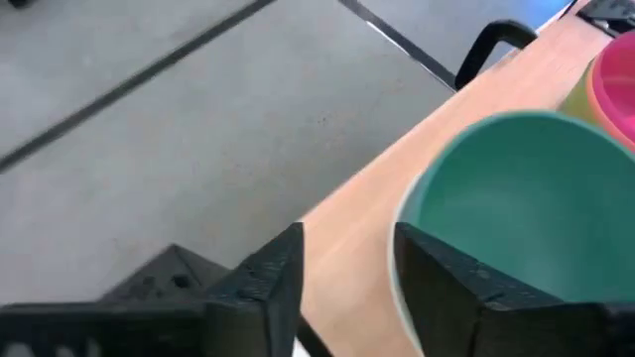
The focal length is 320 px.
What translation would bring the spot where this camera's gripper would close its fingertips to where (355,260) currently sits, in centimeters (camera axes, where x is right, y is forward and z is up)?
(1.6, 12.9, -3.9)

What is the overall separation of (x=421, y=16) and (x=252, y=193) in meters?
1.277

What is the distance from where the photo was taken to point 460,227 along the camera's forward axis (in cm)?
17.7

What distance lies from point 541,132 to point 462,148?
0.042 meters

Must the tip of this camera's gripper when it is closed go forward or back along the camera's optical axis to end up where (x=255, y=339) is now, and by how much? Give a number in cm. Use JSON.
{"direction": "back", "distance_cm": 5.7}

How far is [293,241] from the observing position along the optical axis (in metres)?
0.089

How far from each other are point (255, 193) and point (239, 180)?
0.090m

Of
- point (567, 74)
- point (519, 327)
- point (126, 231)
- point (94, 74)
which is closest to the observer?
point (519, 327)

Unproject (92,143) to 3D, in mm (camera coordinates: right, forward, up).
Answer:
(-1000, 1397, 168)

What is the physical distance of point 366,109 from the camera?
1.433m

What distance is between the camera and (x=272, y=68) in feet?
5.051

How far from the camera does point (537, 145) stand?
16.3 centimetres

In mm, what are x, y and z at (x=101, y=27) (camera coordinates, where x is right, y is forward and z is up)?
(-1157, 1679, 816)

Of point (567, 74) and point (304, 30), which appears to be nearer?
point (567, 74)

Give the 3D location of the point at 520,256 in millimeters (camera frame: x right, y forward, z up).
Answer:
(116, 185, -43)

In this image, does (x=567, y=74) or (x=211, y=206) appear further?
(x=211, y=206)

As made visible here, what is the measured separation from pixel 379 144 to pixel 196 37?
1.093m

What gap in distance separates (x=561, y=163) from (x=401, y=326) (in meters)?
0.142

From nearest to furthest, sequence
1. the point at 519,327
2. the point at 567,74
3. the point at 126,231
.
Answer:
the point at 519,327 → the point at 567,74 → the point at 126,231

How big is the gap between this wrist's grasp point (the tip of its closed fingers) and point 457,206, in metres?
0.091

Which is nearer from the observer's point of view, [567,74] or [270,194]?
[567,74]

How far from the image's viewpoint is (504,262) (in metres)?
0.185

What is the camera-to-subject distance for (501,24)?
1.568 feet

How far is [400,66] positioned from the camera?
1530 millimetres

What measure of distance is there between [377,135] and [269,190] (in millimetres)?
514

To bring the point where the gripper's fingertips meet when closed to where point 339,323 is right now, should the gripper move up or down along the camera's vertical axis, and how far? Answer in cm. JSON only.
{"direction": "down", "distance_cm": 8.0}

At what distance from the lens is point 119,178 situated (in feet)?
4.338
